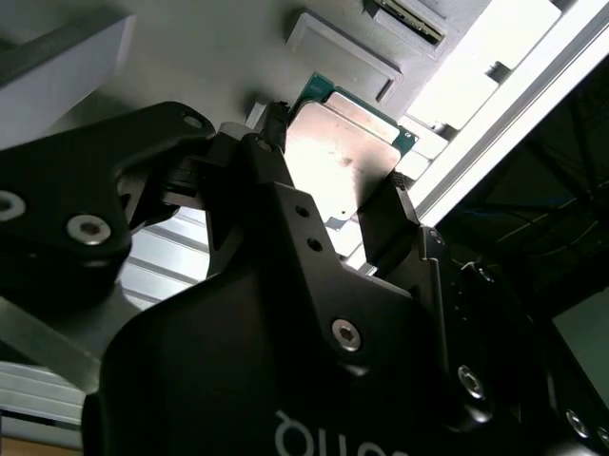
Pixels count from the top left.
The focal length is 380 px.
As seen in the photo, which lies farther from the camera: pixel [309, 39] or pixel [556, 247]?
Pixel [556, 247].

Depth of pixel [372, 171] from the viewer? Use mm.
149 mm.

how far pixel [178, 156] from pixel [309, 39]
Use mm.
105 mm.

